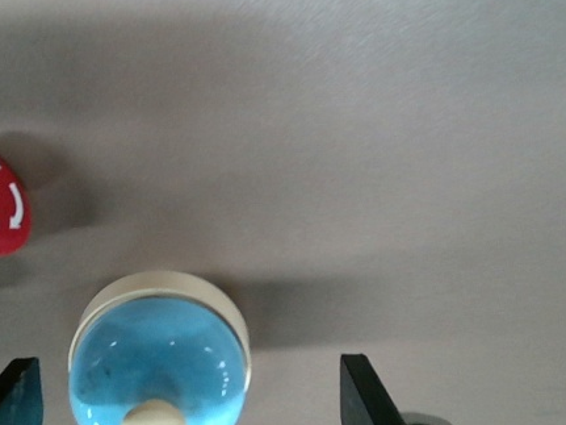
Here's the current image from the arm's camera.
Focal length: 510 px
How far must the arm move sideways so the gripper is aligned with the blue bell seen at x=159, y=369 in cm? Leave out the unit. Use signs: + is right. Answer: -0.8
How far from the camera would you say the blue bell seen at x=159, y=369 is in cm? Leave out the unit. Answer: 15.1
